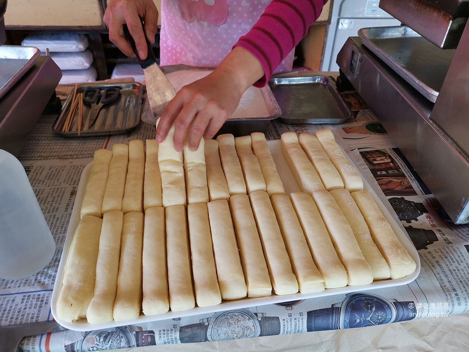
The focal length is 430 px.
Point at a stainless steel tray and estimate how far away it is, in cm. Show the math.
Pixel: (410, 57)
Opposite edges: (362, 28), (444, 79)
Size in pixels = sqrt((444 - 362)^2 + (79 - 28)^2) = 97 px
Physical size ≈ 18.3 cm
Distance from the camera = focal length * physical size / size in pixels = 430 * 18.3 / 97 = 81.1 cm
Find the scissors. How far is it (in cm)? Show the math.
Pixel: (98, 101)
Opposite edges: (83, 129), (110, 86)
Size in pixels = sqrt((110 - 83)^2 + (129 - 86)^2) = 51 px
Physical size ≈ 10.6 cm
Distance from the camera = focal length * physical size / size in pixels = 430 * 10.6 / 51 = 89.4 cm
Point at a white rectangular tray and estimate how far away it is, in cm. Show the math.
Pixel: (237, 303)
Opposite edges: (57, 277), (408, 241)
Size in pixels = sqrt((408 - 57)^2 + (277 - 241)^2) = 353 px
Physical size ≈ 45.1 cm
Distance from the camera = focal length * physical size / size in pixels = 430 * 45.1 / 353 = 54.9 cm
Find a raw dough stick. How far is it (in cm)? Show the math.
Pixel: (106, 268)
Opposite edges: (98, 323), (114, 210)
Size in pixels = sqrt((114 - 98)^2 + (323 - 210)^2) = 114 px
Physical size ≈ 14.5 cm
Distance from the camera = focal length * physical size / size in pixels = 430 * 14.5 / 114 = 54.7 cm
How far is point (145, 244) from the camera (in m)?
0.584
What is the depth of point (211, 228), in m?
0.605
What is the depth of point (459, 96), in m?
0.618
